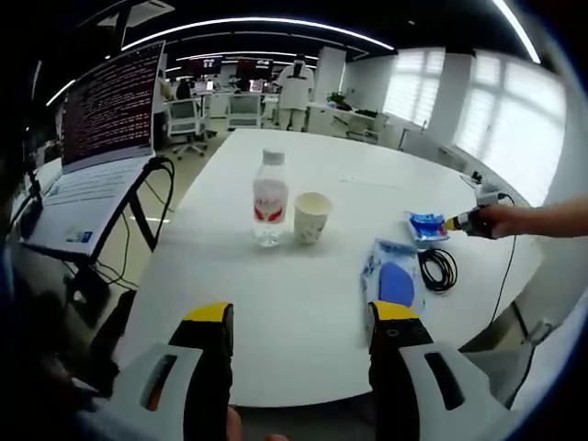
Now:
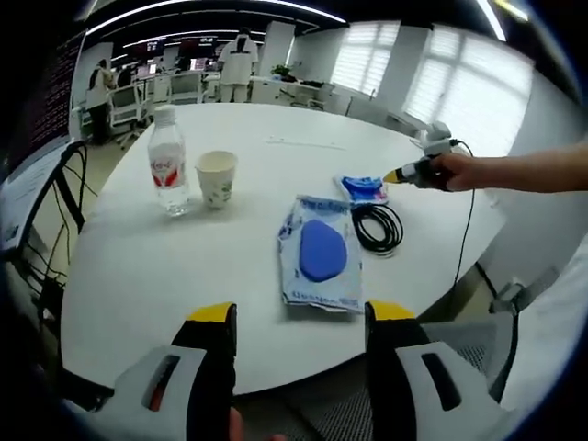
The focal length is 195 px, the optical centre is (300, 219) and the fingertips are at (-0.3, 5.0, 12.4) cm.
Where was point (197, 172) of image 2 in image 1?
[295, 210]
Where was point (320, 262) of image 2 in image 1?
[394, 299]
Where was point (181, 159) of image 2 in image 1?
[286, 199]
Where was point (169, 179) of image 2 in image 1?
[273, 216]
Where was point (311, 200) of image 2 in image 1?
[388, 244]
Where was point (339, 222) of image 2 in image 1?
[409, 264]
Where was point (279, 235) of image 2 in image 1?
[363, 274]
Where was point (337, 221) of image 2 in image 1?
[407, 263]
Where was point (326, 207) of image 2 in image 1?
[399, 250]
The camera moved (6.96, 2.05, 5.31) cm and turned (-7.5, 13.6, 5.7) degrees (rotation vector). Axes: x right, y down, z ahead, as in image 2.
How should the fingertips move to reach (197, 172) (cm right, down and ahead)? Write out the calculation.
In image 1: (295, 210)
Lens distortion: too large to triangulate
Estimated depth ≈ 26.1 cm
Right of the camera ≈ -15.6 cm
Down from the camera ≈ -7.2 cm
From the fingertips = (right, down, depth) - fingertips = (-15.6, -7.2, 26.1) - (-0.3, 5.0, 12.4) = (-15.3, -12.2, 13.7) cm
Is that point where the fingertips would close? no
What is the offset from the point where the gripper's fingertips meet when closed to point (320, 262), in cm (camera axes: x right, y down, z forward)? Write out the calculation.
In image 1: (394, 299)
Lens distortion: too large to triangulate
Estimated depth ≈ 27.4 cm
Right of the camera = (x - centre x) × depth / focal length = (320 - 300) × 27.4 / 195 = 2.8 cm
Down from the camera = (y - centre y) × depth / focal length = (262 - 219) × 27.4 / 195 = 6.0 cm
From the fingertips = (right, down, depth) - fingertips = (2.8, 6.0, 27.4) - (-0.3, 5.0, 12.4) = (3.1, 1.0, 15.0) cm
Is that point where the fingertips would close? no
